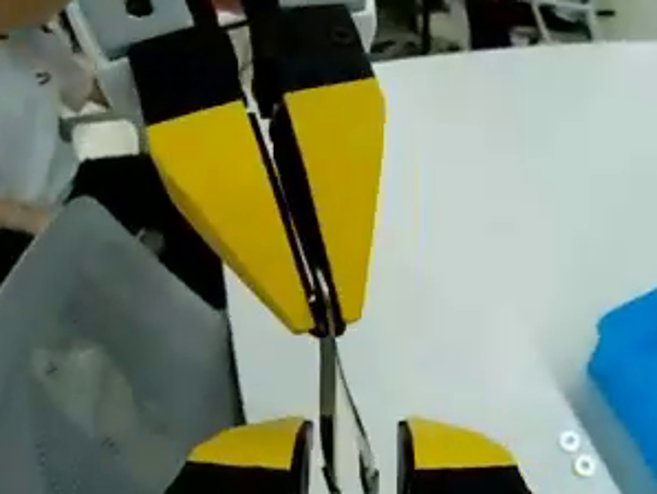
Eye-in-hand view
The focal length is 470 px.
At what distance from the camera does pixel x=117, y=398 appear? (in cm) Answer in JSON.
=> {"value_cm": 25.8}
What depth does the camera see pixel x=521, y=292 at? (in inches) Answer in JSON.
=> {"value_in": 14.5}
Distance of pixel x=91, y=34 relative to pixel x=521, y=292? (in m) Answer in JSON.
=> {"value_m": 0.363}
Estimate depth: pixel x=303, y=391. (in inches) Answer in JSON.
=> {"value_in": 12.7}
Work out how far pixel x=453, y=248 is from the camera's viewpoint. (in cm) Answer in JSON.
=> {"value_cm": 41.6}
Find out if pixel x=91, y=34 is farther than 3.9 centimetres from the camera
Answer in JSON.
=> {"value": true}
